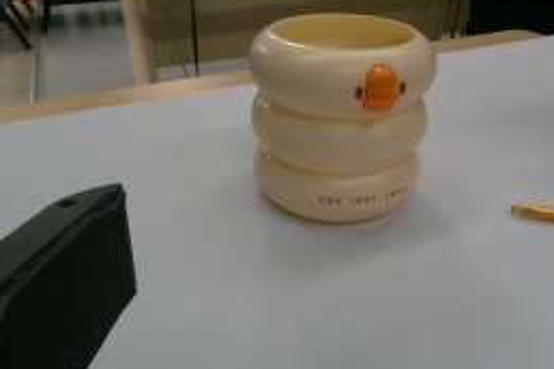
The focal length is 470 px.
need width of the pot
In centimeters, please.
9.6
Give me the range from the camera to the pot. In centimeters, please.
23.3
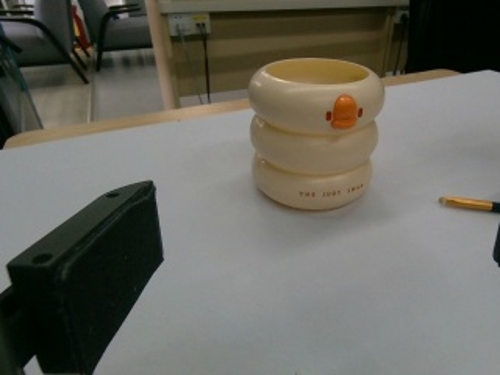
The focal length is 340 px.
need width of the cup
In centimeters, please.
9.6
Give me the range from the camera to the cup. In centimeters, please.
23.1
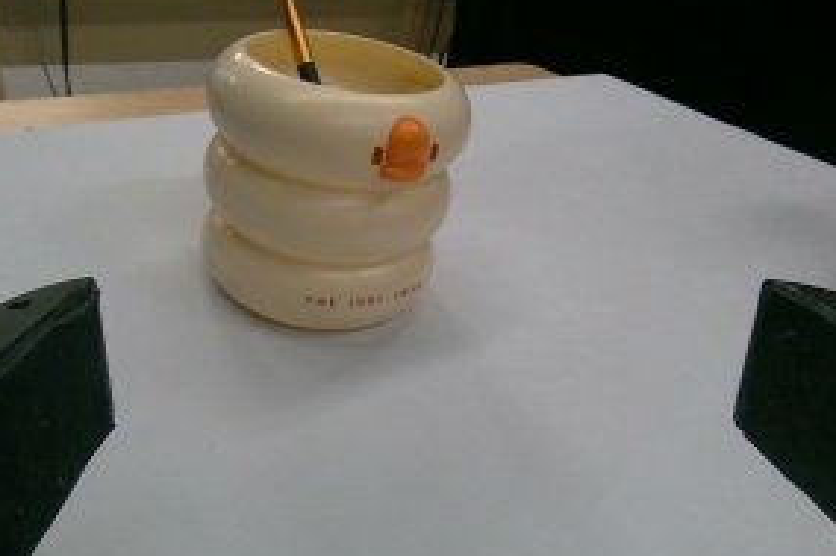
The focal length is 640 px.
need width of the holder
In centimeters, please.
9.4
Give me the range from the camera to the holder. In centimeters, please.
21.9
